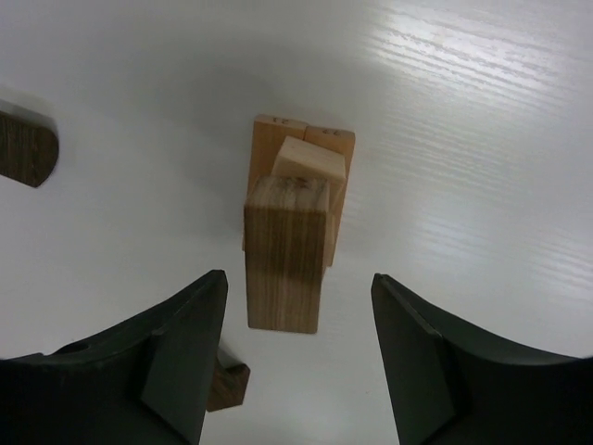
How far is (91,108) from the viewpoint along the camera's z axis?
18.6 centimetres

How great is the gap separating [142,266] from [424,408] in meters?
0.202

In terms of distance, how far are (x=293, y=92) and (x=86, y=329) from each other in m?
0.232

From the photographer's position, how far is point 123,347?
72mm

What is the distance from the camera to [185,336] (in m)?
0.096

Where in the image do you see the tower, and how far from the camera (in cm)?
(287, 236), 12.8 cm

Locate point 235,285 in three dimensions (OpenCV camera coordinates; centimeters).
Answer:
(-4.4, 3.7, 23.6)

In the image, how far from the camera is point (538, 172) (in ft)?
0.598

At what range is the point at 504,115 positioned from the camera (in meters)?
0.170

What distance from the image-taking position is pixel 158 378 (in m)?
0.078

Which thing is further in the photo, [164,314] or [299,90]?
[299,90]

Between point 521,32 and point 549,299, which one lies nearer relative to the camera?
point 521,32

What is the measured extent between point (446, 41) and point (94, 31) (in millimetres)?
159

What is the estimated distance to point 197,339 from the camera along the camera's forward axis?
0.350 ft

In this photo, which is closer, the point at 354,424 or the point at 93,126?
the point at 93,126

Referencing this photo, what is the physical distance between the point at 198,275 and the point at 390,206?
12.8cm

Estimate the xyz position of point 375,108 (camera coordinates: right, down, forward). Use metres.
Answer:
(0.035, -0.056, 0.174)

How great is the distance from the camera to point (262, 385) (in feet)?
0.932
